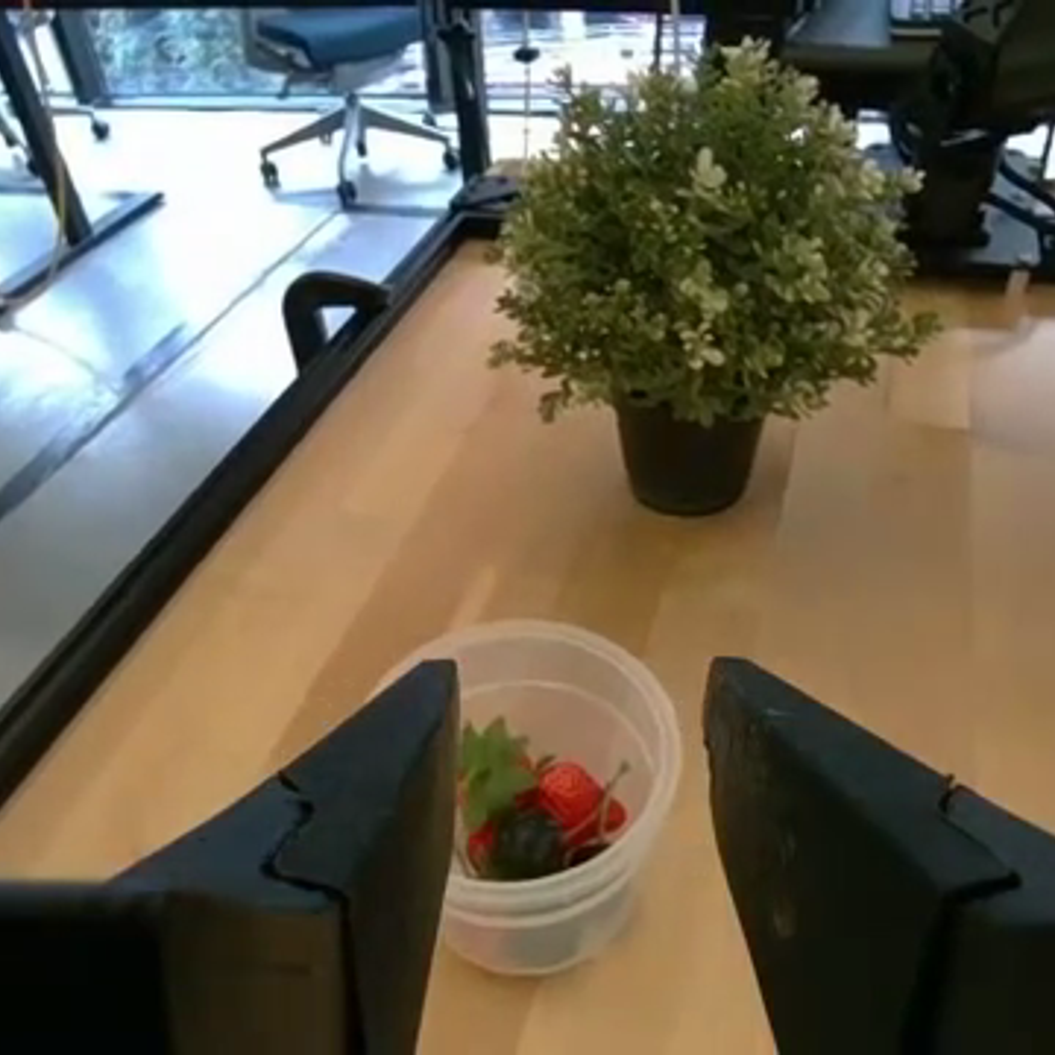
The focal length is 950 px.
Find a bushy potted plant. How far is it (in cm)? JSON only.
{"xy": [704, 253], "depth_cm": 38.9}
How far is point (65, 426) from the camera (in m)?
2.15
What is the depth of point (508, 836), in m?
0.33
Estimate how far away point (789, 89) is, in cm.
37.4
